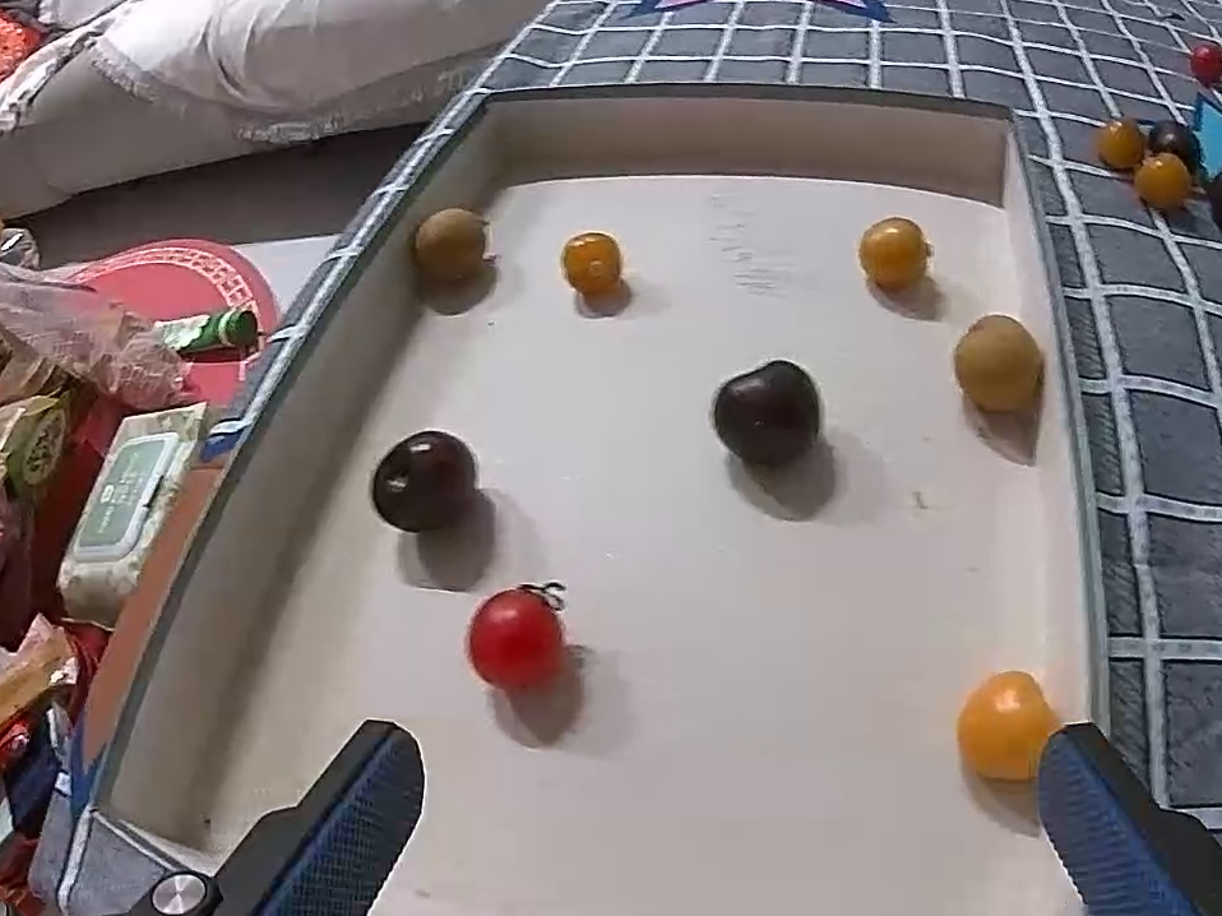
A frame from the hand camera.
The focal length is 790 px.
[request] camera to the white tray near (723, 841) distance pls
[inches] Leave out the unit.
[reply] 6.0
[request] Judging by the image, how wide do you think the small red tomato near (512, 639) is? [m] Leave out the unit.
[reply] 0.021
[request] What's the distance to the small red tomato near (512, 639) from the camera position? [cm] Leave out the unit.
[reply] 16.1
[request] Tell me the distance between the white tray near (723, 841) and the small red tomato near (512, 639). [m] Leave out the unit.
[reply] 0.061
